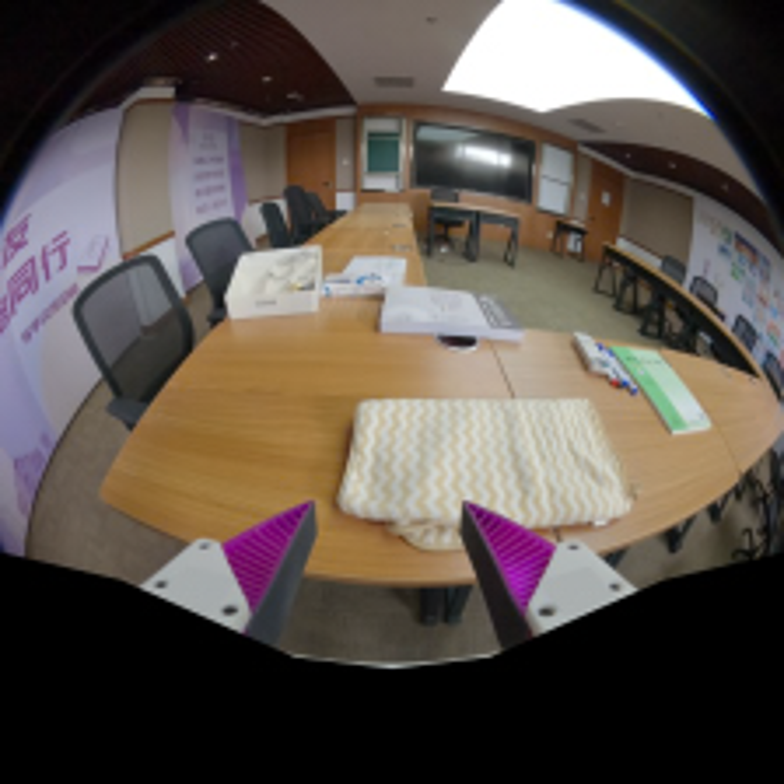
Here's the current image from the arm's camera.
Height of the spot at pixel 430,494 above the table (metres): 0.028
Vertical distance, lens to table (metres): 0.282
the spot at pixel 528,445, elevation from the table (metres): 0.028
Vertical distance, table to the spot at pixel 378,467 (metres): 0.021
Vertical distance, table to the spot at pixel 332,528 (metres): 0.000
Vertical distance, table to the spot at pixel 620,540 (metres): 0.000
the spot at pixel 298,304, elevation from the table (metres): 0.020
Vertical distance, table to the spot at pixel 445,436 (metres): 0.028
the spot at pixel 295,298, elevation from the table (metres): 0.034
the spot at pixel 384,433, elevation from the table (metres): 0.024
